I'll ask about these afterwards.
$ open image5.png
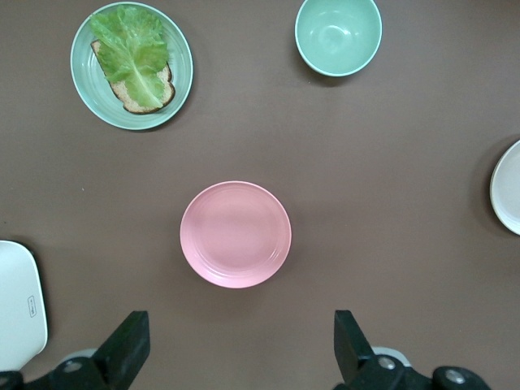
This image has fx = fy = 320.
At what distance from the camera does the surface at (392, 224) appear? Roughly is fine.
The depth is 59 centimeters.
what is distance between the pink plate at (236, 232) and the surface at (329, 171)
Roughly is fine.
Around 20 centimeters.
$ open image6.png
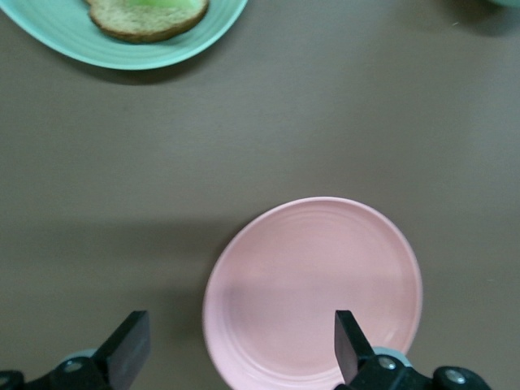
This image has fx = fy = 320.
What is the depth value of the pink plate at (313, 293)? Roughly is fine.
Looks like 30 centimeters.
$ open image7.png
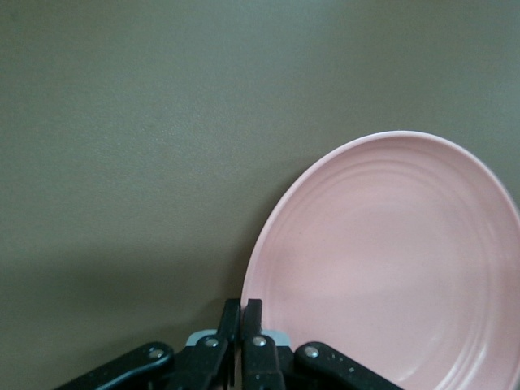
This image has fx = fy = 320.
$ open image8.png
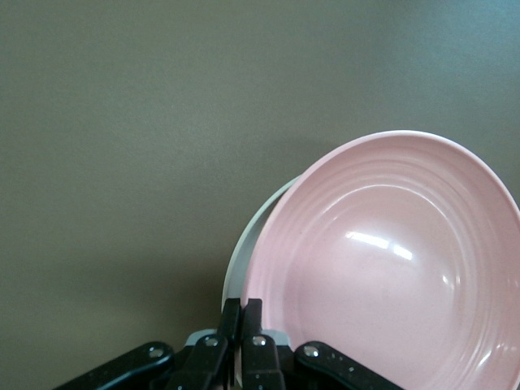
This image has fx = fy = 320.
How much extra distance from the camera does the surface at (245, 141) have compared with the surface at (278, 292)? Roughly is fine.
6 centimeters.
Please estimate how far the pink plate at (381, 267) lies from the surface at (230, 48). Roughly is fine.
Somewhere around 18 centimeters.
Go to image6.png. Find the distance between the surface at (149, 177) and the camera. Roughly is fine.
It's 26 centimeters away.
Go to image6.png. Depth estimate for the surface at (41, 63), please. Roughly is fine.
It's 24 centimeters away.
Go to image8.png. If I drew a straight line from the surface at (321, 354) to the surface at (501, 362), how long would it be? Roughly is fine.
It's about 16 centimeters.
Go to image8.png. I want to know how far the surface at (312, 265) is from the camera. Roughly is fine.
It's roughly 18 centimeters from the lens.
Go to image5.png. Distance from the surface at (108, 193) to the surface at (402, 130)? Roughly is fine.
Roughly 54 centimeters.
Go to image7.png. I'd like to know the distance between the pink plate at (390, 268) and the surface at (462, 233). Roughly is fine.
Just about 5 centimeters.
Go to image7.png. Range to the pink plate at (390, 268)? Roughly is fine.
About 19 centimeters.
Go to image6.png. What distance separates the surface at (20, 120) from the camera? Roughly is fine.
It's 24 centimeters away.
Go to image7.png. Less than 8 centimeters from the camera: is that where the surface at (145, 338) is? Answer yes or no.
no
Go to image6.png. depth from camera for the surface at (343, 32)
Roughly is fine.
I'd say 28 centimeters.
